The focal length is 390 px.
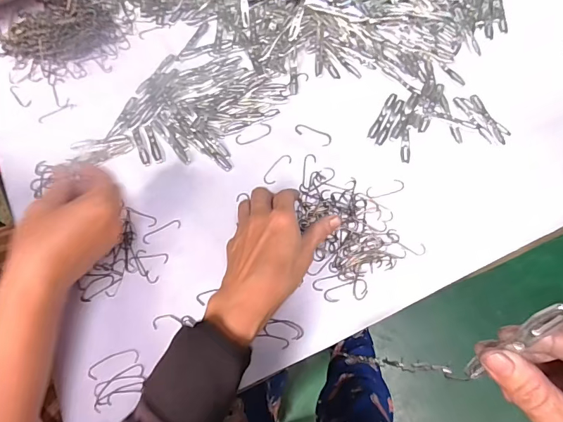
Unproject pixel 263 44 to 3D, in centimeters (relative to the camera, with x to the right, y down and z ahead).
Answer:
(-2.3, -21.0, 49.4)

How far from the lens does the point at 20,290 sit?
0.288 metres

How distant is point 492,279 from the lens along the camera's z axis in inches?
44.91

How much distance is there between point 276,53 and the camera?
0.488 meters

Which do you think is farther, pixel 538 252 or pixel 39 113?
pixel 538 252

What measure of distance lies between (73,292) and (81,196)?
0.421 ft

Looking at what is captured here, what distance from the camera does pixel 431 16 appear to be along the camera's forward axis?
1.629 feet

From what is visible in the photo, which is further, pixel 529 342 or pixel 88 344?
pixel 88 344

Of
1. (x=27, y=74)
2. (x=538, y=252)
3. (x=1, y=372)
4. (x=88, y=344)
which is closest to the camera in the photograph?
(x=1, y=372)

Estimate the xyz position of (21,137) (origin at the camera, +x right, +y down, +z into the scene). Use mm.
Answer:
(-312, -88, 470)

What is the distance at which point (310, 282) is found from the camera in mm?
403

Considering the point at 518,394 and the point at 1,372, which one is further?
the point at 1,372

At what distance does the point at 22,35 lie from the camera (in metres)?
0.499

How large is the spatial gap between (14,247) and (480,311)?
1.158 meters

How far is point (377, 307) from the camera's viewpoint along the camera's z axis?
1.275ft

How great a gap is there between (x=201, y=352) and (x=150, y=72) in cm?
36.2

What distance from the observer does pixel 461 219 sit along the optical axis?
1.366ft

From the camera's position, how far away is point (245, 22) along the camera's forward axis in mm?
505

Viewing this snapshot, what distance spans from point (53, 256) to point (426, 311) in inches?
40.08

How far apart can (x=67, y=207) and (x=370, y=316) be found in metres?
0.293

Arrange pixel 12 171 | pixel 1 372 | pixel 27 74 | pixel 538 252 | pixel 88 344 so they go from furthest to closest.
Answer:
pixel 538 252 > pixel 27 74 > pixel 12 171 > pixel 88 344 > pixel 1 372

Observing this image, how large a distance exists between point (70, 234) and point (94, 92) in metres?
0.252

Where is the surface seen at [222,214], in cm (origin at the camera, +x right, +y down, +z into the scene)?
(-6.5, 0.3, 43.1)
